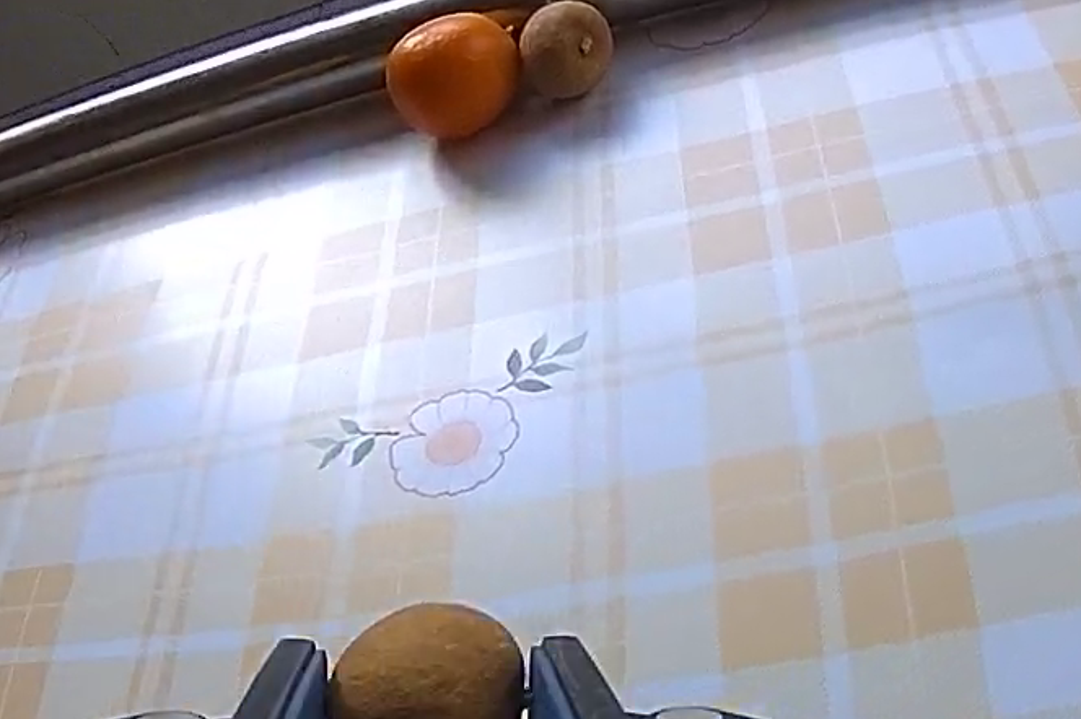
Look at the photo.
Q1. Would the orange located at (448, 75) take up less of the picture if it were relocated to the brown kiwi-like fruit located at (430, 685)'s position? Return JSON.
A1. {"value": "no"}

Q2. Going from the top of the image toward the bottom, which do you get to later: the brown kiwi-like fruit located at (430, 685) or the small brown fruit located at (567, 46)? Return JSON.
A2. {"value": "the brown kiwi-like fruit"}

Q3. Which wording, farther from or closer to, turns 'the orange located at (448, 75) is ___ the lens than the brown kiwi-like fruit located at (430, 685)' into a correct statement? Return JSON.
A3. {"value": "farther from"}

